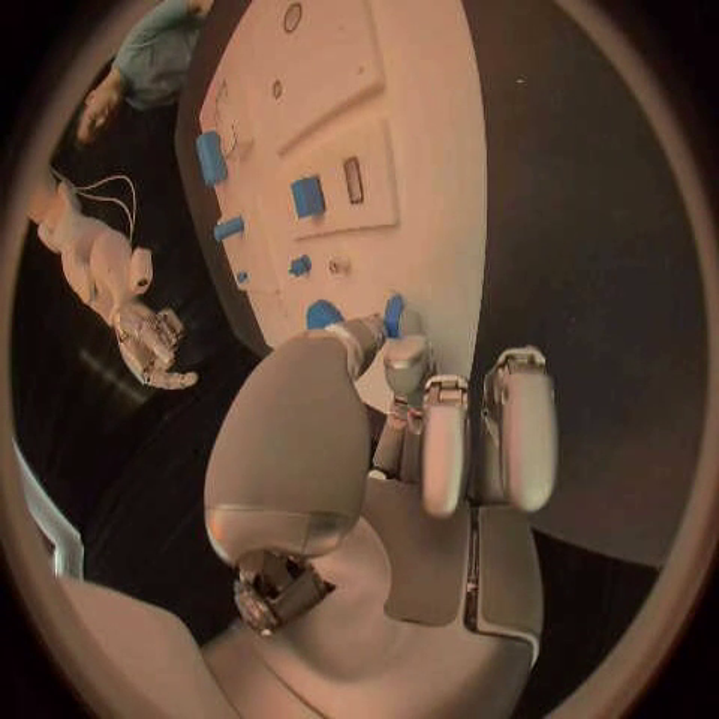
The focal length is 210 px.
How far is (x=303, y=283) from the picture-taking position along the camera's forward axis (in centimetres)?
21.2

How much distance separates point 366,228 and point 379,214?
0.063 ft

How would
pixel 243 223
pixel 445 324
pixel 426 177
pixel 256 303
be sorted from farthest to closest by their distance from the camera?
pixel 256 303, pixel 243 223, pixel 445 324, pixel 426 177

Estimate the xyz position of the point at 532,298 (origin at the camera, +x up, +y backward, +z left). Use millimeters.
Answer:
(28, -89, -95)

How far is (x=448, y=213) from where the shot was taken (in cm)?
9.6

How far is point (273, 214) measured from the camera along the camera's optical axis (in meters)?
0.177

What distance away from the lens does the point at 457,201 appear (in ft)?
0.295

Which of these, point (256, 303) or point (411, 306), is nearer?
point (411, 306)

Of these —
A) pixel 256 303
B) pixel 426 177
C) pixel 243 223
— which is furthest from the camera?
pixel 256 303

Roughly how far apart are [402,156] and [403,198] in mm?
20

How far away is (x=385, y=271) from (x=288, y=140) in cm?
12.0

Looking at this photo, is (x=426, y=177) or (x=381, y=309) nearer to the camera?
(x=426, y=177)

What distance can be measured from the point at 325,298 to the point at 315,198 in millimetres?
86

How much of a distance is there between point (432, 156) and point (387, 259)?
0.063 meters

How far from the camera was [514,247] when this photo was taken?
0.084 meters

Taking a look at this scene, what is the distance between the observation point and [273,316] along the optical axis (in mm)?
312

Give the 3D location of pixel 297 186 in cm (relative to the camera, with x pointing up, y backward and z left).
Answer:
(9.6, -11.7, 4.5)

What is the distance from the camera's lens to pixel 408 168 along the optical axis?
3.72 inches

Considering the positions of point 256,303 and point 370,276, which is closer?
point 370,276

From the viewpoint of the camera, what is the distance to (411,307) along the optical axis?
143 mm

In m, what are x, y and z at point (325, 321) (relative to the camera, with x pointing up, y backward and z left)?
(0.029, -0.189, 0.035)

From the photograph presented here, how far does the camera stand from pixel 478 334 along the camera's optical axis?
0.120 m

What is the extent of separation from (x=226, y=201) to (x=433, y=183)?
0.293 m
